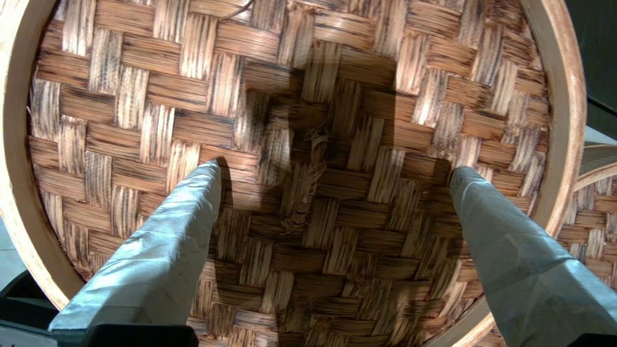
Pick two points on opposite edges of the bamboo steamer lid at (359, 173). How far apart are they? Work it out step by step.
Real size ~ 24.5 cm
Edge pixels: (33, 173), (542, 173)
Apparent size = 542 - 33 = 509 px
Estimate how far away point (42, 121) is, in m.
0.135
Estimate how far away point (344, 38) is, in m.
0.129
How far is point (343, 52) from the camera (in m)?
0.130
